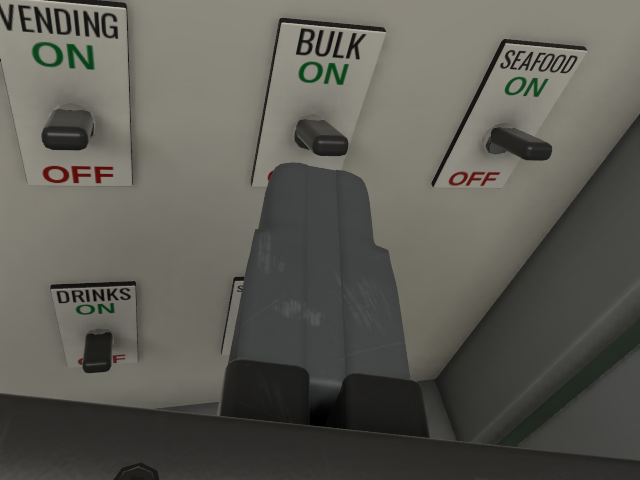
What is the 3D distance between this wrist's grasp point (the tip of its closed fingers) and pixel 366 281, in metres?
0.04

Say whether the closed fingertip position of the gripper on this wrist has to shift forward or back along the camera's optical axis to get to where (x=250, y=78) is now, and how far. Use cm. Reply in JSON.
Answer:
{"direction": "forward", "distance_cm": 8.5}

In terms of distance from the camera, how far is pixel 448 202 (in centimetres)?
30.0

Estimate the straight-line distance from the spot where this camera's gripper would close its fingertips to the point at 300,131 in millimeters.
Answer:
103

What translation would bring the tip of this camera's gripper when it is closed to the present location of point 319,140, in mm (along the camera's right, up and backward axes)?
(4, 34, -78)

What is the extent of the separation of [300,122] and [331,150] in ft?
0.08

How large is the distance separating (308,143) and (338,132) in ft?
0.04

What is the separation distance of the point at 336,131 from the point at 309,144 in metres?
0.01

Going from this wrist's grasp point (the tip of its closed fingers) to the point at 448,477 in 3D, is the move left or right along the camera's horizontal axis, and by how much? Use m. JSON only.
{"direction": "right", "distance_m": 0.018}

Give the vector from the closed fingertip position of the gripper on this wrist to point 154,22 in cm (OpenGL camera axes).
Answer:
(-5.1, 7.1, -6.1)

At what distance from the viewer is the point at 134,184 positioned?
245mm

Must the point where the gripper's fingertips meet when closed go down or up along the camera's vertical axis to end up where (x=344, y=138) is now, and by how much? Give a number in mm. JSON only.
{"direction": "up", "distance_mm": 36}

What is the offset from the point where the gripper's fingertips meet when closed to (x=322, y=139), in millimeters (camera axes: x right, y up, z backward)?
(5, 35, -78)

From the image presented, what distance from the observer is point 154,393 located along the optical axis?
393 mm

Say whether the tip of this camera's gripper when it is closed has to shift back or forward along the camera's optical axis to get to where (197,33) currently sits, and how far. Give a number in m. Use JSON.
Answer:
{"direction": "forward", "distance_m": 0.067}

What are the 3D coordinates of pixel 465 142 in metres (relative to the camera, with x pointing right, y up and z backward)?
(0.066, 0.044, -0.264)

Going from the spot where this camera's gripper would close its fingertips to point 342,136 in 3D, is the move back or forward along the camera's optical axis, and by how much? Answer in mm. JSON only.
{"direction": "forward", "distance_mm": 81}

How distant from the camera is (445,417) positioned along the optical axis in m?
0.46

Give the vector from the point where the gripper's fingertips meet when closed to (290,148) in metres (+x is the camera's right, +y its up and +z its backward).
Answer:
(-0.009, 0.037, -0.113)

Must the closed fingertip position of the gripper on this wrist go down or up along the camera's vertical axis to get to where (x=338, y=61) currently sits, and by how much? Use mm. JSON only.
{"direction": "up", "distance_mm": 65}
